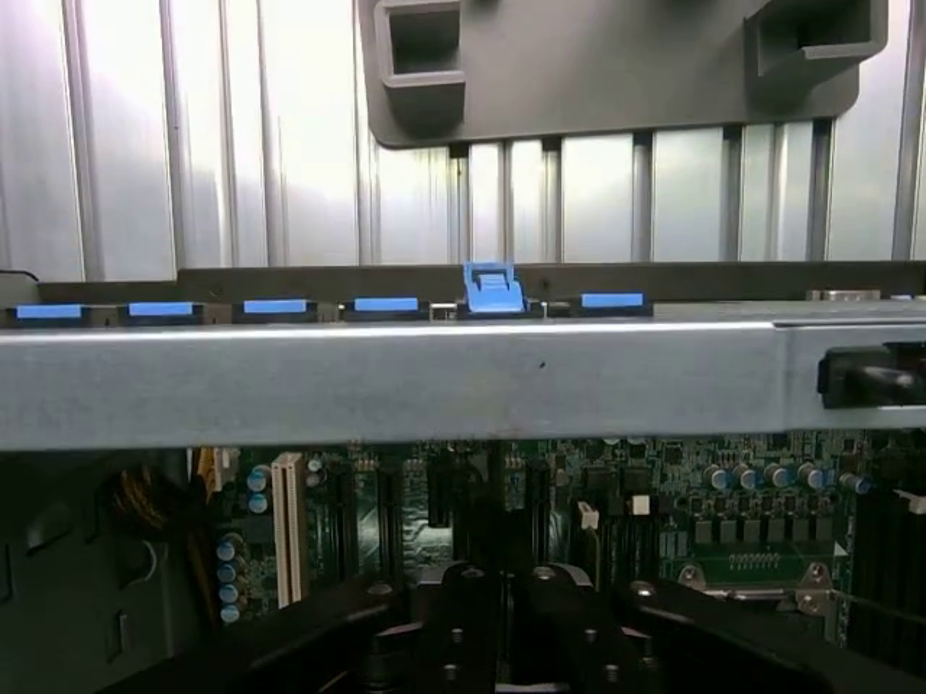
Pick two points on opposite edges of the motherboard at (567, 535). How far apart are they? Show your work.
True size ≈ 27.5 cm
Endpoints: (217, 535), (851, 535)
Apparent size = 851 - 217 = 634 px
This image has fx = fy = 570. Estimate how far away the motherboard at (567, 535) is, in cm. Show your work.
Distance = focal length · true size / apparent size = 570 · 27.5 / 634 = 24.7 cm
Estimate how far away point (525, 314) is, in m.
0.105
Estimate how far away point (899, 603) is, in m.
0.247
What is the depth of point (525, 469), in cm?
23.8
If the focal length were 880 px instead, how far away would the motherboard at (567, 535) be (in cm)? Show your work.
Distance = focal length · true size / apparent size = 880 · 27.5 / 634 = 38.2 cm
